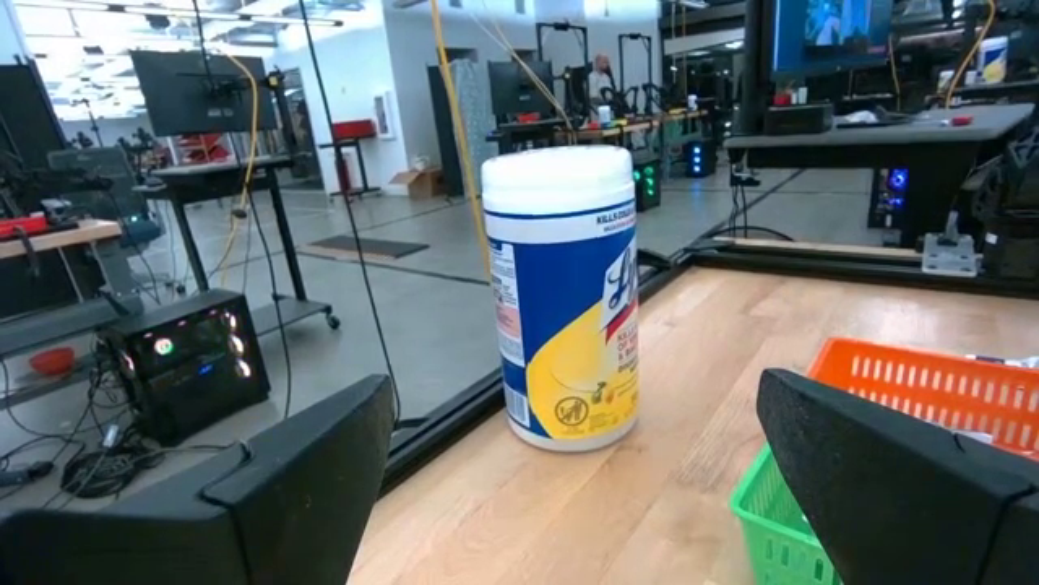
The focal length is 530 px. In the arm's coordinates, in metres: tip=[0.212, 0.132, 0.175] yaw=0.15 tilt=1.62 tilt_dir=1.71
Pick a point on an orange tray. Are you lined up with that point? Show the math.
Orange tray: pixel (968, 395)
Going straight down, the gripper lands: below the image
Offset right in the image ≈ 0.281 m
Offset up in the image ≈ 0.220 m
Image right, in the arm's axes = (cos(yaw), sin(yaw)) = (cos(0.15), sin(0.15)) = (0.989, 0.149)
Image up, in the arm's axes = (-sin(yaw), cos(yaw)) = (-0.149, 0.989)
Move = offset right × image right + offset up × image up = 0.281 × (0.989, 0.149) + 0.220 × (-0.149, 0.989) = (0.245, 0.259) m
Target = tip + move = (0.212, 0.132) + (0.245, 0.259) = (0.457, 0.391) m
Distance to move = √(0.245² + 0.259²) = 0.357 m
Lined up (within 0.02 m)? 0.357 ≥ 0.02, so no
